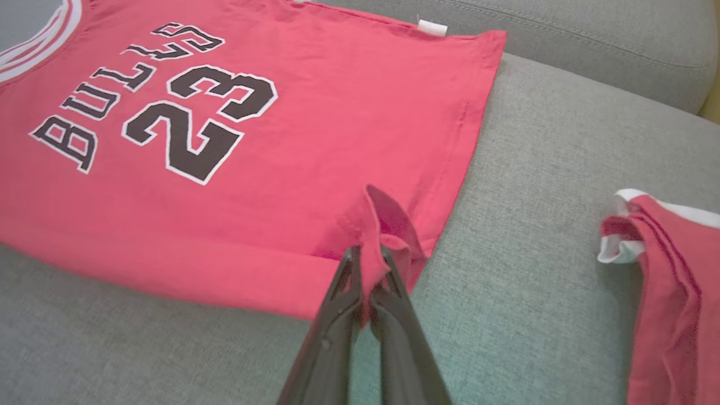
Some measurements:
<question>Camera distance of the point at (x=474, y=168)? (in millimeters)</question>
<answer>approximately 191 millimeters</answer>
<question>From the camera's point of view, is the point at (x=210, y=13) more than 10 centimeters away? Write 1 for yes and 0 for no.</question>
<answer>1</answer>
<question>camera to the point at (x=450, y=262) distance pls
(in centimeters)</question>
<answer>approximately 16 centimeters</answer>
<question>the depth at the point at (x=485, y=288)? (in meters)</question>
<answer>approximately 0.15 meters</answer>
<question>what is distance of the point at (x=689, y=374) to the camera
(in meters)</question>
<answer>approximately 0.10 meters</answer>
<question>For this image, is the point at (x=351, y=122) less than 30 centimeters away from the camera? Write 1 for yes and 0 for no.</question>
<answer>1</answer>
